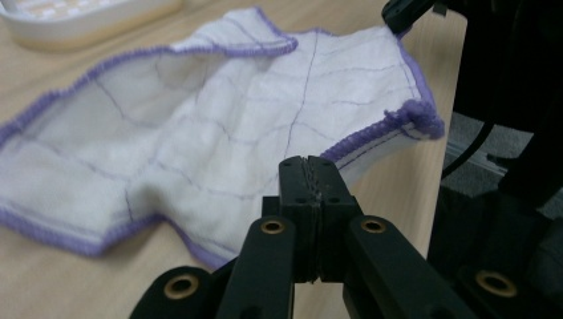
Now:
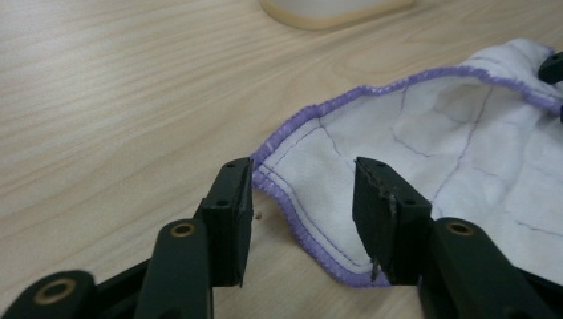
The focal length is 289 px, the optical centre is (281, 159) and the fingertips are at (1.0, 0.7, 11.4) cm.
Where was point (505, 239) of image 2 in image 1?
[235, 161]
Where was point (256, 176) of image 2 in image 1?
out of view
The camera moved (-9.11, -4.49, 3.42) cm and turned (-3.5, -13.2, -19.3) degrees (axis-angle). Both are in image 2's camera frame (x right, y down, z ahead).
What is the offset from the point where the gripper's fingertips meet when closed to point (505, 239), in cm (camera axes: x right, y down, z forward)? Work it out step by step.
Match in image 1: (235, 161)
Lens distortion: small
With the camera's turn undone = (235, 161) rotated by (3.5, 13.2, 19.3) degrees = (306, 140)
Parallax in x = 306 - 505 = -199 px
Pixels from centre = 306 - 281 = 25 px
Depth = (focal length * move right - pixels from centre * move ahead) / parallax = (289 * (-9.11) - 25 * 3.42) / (-199) = (-2632.79 - 85.5) / (-199) = -2718.29 / (-199) = 13.7 cm
Right of the camera = (x - centre x) * depth / focal length = (505 - 281) * 13.7 / 289 = 10.6 cm
Down from the camera = (y - centre y) * depth / focal length = (239 - 159) * 13.7 / 289 = 3.8 cm
Offset = (right, down, depth) - fingertips = (10.6, 3.8, 13.7) - (1.0, 0.7, 11.4) = (9.6, 3.1, 2.3) cm
Between the fingers? no
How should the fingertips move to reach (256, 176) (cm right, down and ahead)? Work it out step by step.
Match in image 1: out of view, so can't triangulate
Estimated depth: about 11.5 cm
Right of the camera = (x - centre x) * depth / focal length = (256 - 281) * 11.5 / 289 = -1.0 cm
Down from the camera = (y - centre y) * depth / focal length = (176 - 159) * 11.5 / 289 = 0.7 cm
Offset = (right, down, depth) - fingertips = (-1.0, 0.7, 11.5) - (1.0, 0.7, 11.4) = (-2.0, 0.0, 0.1) cm
Between the fingers? yes
